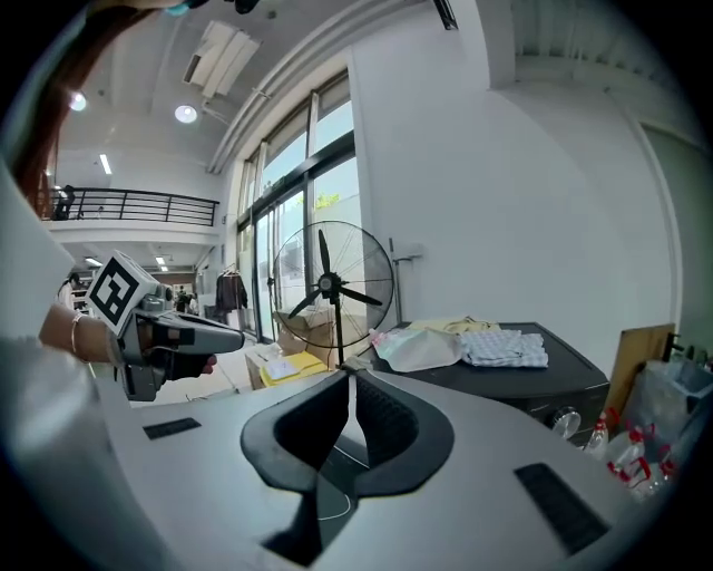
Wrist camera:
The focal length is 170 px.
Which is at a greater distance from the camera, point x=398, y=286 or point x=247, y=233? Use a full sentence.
In terms of distance to the camera, between point x=398, y=286 and point x=247, y=233 the larger belongs to point x=247, y=233.
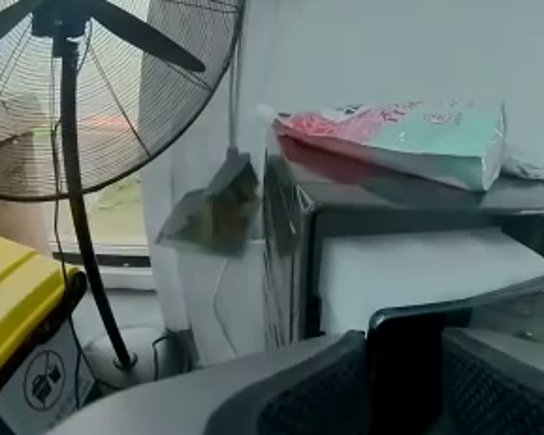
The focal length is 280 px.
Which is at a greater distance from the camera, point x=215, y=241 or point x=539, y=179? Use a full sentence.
In terms of distance to the camera, between point x=215, y=241 and point x=539, y=179 the larger belongs to point x=215, y=241.
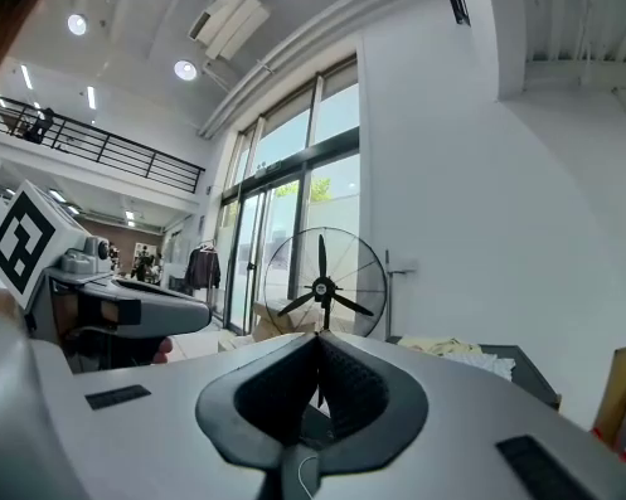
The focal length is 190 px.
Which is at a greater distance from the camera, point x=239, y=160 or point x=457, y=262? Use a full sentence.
In terms of distance to the camera, between point x=239, y=160 and point x=457, y=262 the larger belongs to point x=239, y=160.
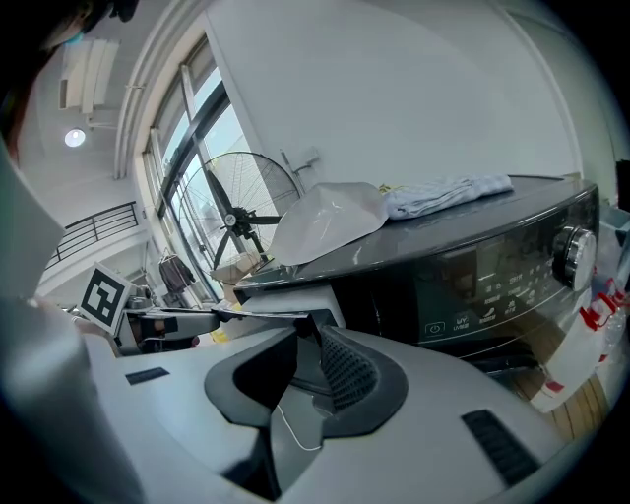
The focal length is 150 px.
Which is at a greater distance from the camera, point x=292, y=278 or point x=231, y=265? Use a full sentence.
In terms of distance to the camera, between point x=292, y=278 and point x=231, y=265 the larger belongs to point x=231, y=265.
